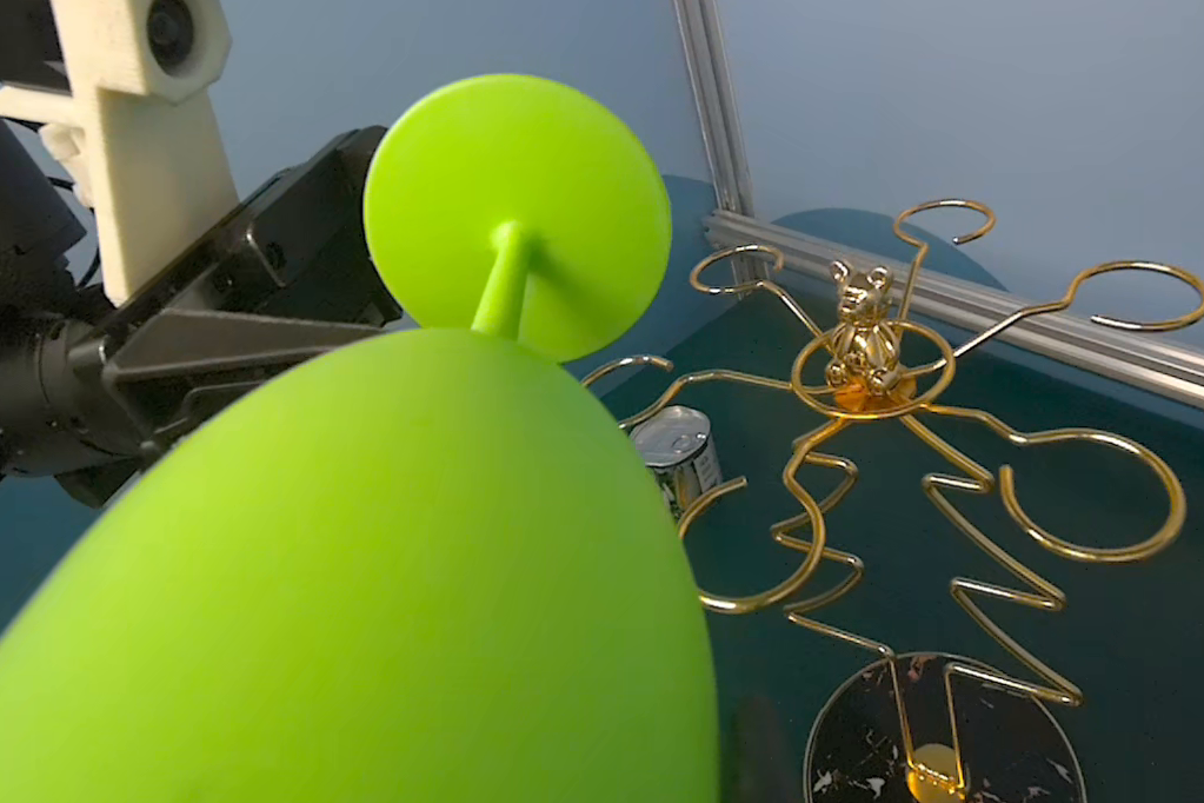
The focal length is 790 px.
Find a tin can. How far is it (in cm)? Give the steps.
Position in the image: (672, 437)
Edge pixels: (659, 411), (704, 492)
Apparent size = sqrt((704 - 659)**2 + (492 - 411)**2) = 93 px
Real size ~ 8.1 cm
Distance = focal length * real size / apparent size = 790 * 8.1 / 93 = 68.8 cm
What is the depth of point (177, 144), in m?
0.22
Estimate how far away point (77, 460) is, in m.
0.25
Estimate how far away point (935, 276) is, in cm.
79.8
